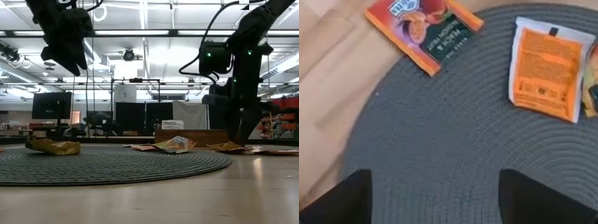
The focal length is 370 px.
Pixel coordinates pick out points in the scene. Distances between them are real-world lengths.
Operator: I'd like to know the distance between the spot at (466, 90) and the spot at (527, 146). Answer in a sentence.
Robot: My estimate is 6.7cm.
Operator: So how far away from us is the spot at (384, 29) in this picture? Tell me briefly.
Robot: About 29.4cm.
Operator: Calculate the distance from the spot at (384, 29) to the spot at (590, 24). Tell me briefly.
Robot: Straight line: 18.5cm.
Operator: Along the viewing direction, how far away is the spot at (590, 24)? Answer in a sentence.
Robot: The camera is 34.6cm from the spot at (590, 24).
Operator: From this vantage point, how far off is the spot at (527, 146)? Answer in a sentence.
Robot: The depth is 30.2cm.
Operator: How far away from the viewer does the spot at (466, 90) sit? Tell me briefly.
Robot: Around 30.1cm.
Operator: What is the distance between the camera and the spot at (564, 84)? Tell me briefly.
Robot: Close to 31.6cm.
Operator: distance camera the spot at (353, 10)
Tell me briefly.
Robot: Roughly 29.5cm.
